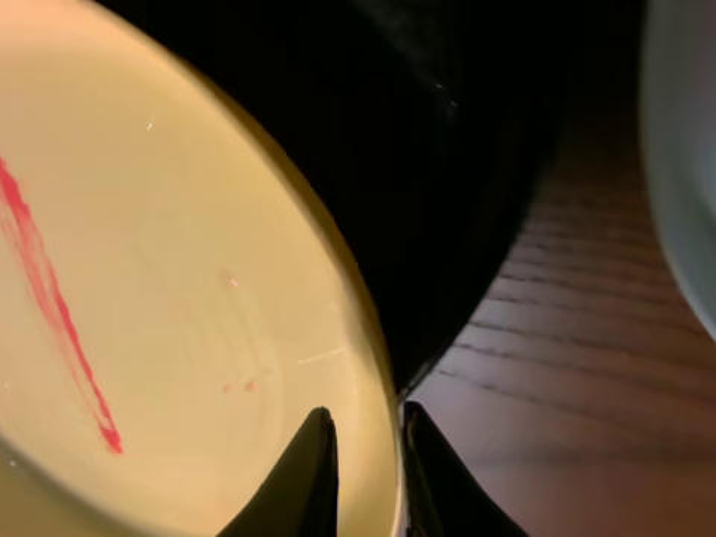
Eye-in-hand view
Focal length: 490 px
- For my depth test, please say which of the point at column 451, row 123 and the point at column 49, row 200 is the farther object.
= point at column 49, row 200
- camera to the point at column 54, row 281 distance pls
Use cm. Leave out the unit.
= 12.2
- Judging from the image, how far is the point at column 457, row 397 from the point at column 54, row 281 in cm? Leave out the unit.
= 11.1
- The point at column 457, row 397 and the point at column 592, row 154: which of them is farther from the lens?
= point at column 457, row 397
- Camera-to-point at column 552, row 451 range in cm? Leave out the unit.
= 13.8
